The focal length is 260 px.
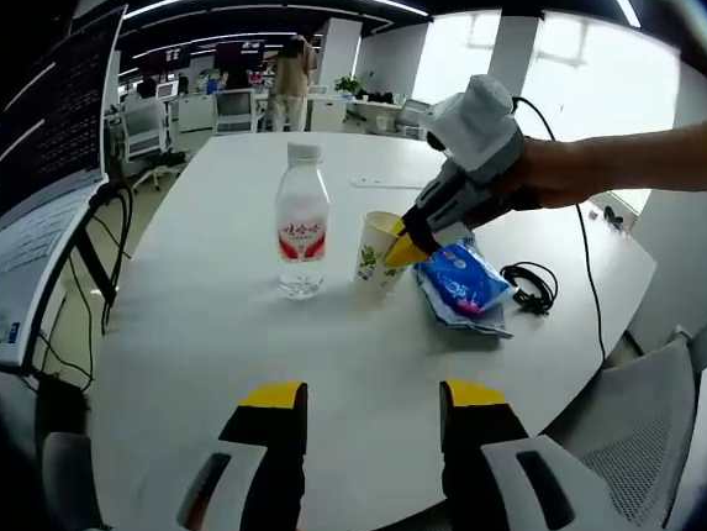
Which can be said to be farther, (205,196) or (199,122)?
(199,122)

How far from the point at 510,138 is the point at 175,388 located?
0.365 meters

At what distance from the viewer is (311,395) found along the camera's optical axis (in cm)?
21.5

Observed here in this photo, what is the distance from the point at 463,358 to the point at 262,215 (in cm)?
38.5

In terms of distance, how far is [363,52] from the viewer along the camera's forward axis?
181.00 inches

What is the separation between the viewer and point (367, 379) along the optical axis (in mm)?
235

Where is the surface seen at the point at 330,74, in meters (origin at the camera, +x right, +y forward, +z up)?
(-0.611, 4.669, 4.234)

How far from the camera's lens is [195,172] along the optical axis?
0.576 m

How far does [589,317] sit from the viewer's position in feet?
1.087

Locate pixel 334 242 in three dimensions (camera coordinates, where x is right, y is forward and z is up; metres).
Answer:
(-0.029, 0.400, 0.035)

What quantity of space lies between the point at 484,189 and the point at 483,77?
95 millimetres

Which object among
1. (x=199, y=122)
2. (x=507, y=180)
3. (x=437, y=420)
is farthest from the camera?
(x=199, y=122)

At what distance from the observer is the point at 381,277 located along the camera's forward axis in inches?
11.42

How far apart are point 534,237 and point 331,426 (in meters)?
0.626

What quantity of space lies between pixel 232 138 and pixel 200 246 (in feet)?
2.376

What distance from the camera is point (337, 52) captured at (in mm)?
4367

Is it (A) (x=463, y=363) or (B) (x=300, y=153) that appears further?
(A) (x=463, y=363)

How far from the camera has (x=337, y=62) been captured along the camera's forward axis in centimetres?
451.5

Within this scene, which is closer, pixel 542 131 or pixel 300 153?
pixel 300 153

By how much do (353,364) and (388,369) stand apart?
0.115ft

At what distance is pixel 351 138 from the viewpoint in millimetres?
965

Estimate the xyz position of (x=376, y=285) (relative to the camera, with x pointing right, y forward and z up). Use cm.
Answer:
(2.7, 30.0, -2.3)

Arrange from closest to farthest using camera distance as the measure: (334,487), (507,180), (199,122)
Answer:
(334,487)
(507,180)
(199,122)
